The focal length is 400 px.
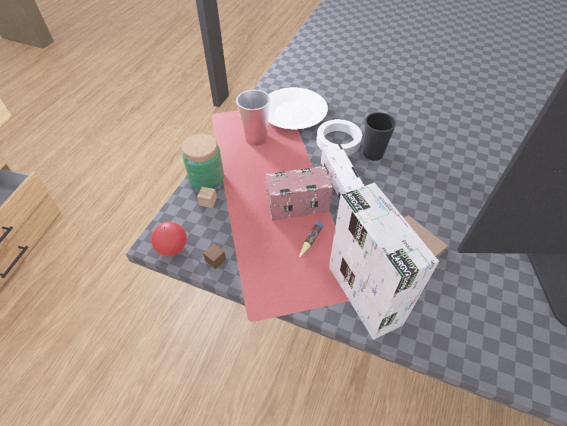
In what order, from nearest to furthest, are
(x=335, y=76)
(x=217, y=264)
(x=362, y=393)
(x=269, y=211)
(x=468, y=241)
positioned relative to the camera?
(x=468, y=241) < (x=217, y=264) < (x=269, y=211) < (x=335, y=76) < (x=362, y=393)

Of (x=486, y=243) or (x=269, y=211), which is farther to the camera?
(x=269, y=211)

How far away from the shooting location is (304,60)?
1.173 meters

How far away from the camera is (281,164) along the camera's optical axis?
2.947ft

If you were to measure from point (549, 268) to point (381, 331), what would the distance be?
1.142 feet

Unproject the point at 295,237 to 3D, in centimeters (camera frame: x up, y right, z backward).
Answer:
(-4.8, 2.4, -77.2)

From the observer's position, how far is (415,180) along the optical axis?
86.7 cm

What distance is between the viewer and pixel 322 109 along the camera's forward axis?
0.998 metres

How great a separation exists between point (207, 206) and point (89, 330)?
891 millimetres

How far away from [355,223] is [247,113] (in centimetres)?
41.5

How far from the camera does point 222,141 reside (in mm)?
949

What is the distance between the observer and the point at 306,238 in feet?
2.473

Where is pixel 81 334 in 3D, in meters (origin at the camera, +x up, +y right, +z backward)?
(-0.425, -0.707, -1.391)

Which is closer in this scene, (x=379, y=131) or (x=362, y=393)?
(x=379, y=131)

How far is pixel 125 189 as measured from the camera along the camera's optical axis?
1816 mm

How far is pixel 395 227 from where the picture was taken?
53.6 centimetres

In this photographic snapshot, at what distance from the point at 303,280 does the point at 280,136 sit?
1.287 ft
